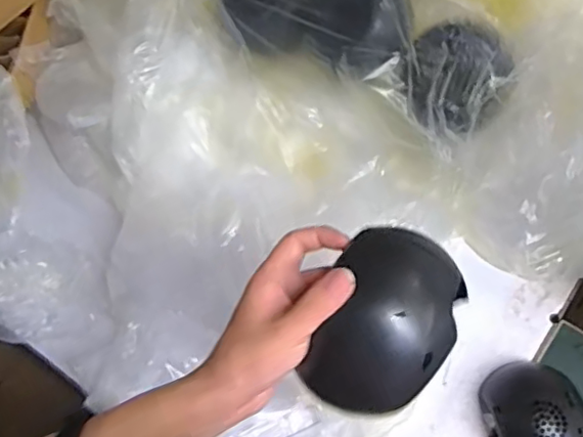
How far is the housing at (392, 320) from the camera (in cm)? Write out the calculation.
Opposite edges: (419, 233), (355, 412)
Physical size ≈ 12.4 cm
Size in pixels = √((419 - 355)² + (412 - 233)²) = 190 px
Focal length ≈ 600 px
Depth = focal length · physical size / size in pixels = 600 · 12.4 / 190 = 39.2 cm
